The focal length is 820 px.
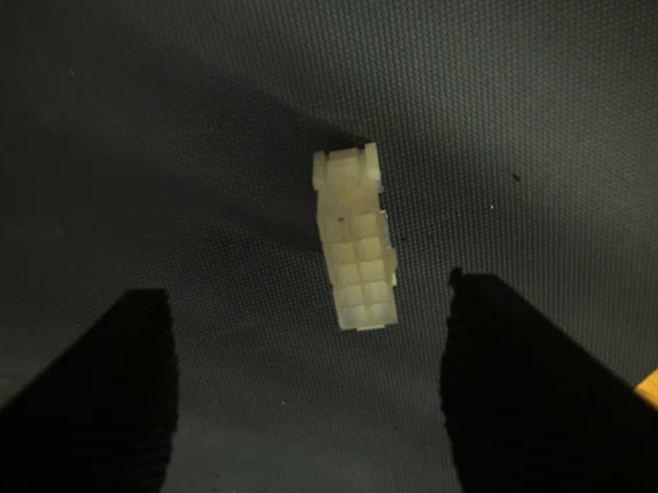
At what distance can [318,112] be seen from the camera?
153 millimetres

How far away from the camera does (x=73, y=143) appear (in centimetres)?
15.7

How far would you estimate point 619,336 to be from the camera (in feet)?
0.584

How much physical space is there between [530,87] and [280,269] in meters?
0.061

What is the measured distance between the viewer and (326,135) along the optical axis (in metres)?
0.155

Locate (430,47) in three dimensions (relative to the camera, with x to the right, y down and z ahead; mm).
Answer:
(18, -36, 147)

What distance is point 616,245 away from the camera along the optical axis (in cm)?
16.6

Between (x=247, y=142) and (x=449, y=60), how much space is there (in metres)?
0.041

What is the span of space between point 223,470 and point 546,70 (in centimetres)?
11.9

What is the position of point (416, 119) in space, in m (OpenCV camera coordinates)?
(0.016, -0.024, 0.153)

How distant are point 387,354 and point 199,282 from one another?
4.4cm

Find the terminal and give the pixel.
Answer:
(356, 242)

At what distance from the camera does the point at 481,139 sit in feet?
0.509

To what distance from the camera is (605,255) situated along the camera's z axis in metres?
0.168

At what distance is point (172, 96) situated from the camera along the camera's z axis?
15.2cm
